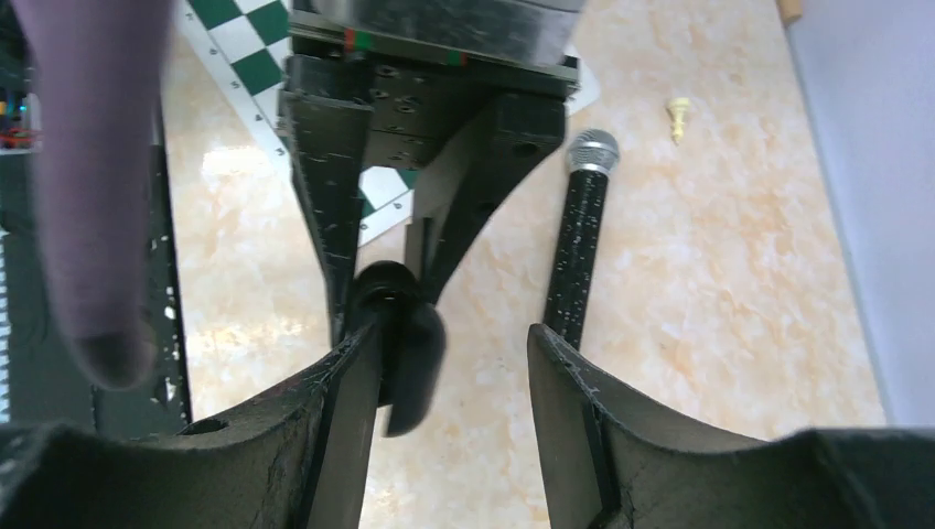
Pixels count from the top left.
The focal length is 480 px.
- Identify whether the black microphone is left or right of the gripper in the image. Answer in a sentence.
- For the black microphone, it's right.
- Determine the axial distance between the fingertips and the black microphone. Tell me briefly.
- Roughly 28.8cm ahead of the tips.
